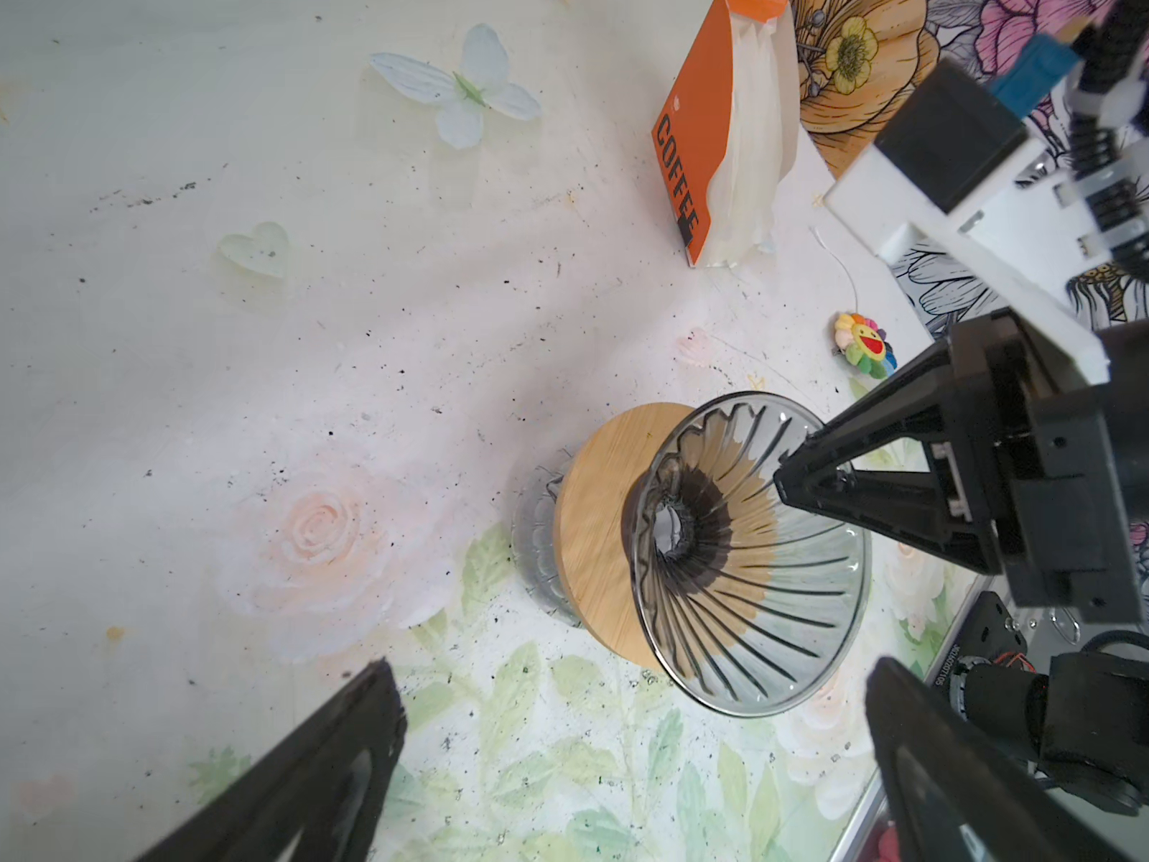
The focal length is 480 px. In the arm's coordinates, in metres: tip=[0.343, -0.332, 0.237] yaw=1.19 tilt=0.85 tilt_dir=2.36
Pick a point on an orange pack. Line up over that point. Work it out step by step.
Orange pack: at (693, 121)
Spot straight below the gripper: (480, 613)
Error right in the image ≈ 0.121 m
Error up in the image ≈ 0.333 m
Image right, in the arm's axes = (cos(yaw), sin(yaw)) = (cos(1.19), sin(1.19)) = (0.372, 0.928)
Image up, in the arm's axes = (-sin(yaw), cos(yaw)) = (-0.928, 0.372)
Move = error right × image right + error up × image up = 0.121 × (0.372, 0.928) + 0.333 × (-0.928, 0.372) = (-0.264, 0.236) m
Target = tip + move = (0.343, -0.332) + (-0.264, 0.236) = (0.079, -0.096) m
Distance to move = √((-0.264)² + 0.236²) = 0.354 m
Lined up before moving (within 0.02 m)? 0.354 ≥ 0.02, so no
